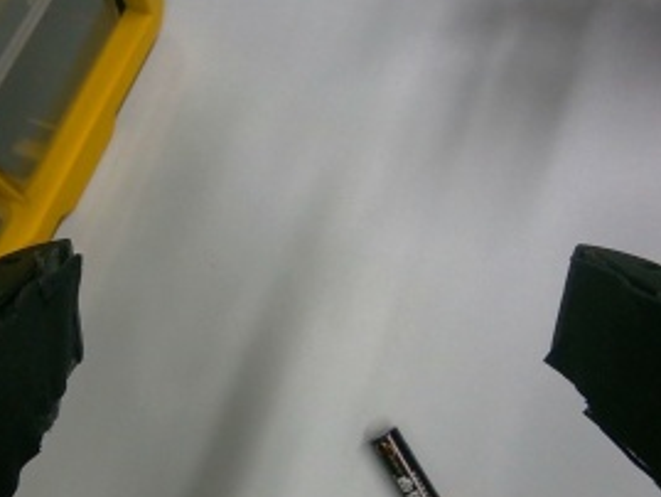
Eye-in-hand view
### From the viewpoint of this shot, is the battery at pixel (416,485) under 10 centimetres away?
No

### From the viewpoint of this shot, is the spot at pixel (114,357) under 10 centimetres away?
No

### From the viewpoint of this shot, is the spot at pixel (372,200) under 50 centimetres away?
Yes

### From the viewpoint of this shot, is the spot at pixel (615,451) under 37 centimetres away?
Yes

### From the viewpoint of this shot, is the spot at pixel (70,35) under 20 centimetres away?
No

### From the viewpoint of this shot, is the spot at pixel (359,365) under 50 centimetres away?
Yes

